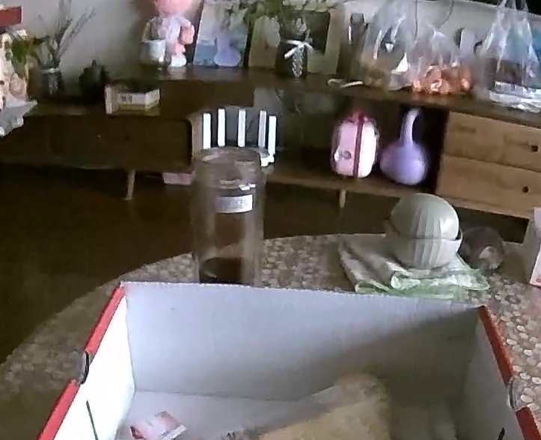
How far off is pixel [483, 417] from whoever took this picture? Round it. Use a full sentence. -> Looking through the camera, pixel [483, 417] is about 0.4 metres away.
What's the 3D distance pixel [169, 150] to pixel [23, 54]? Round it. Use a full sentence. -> The 3D distance between pixel [169, 150] and pixel [23, 54] comes to 0.9 metres.
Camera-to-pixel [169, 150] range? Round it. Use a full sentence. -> From the lens, pixel [169, 150] is about 2.0 metres away.
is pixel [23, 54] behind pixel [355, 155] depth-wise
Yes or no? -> yes
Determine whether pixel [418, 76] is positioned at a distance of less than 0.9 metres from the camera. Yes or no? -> no
